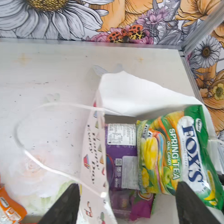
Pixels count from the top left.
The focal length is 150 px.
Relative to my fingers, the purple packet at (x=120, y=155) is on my left.
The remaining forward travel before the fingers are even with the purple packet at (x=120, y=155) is one hundred sixty-one millimetres.
